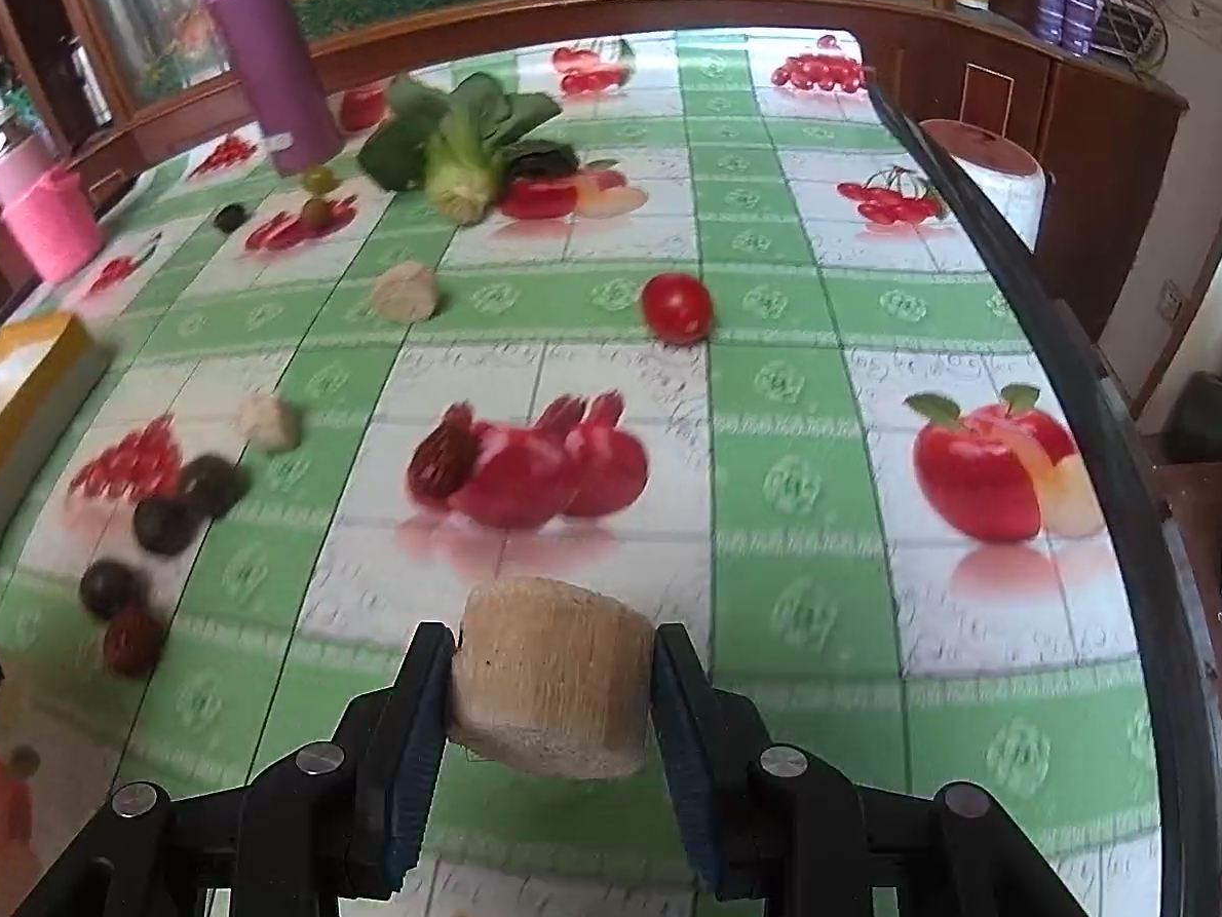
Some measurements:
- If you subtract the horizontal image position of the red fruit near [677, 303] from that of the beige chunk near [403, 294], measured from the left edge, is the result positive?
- No
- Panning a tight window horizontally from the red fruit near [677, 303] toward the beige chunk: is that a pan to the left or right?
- Left
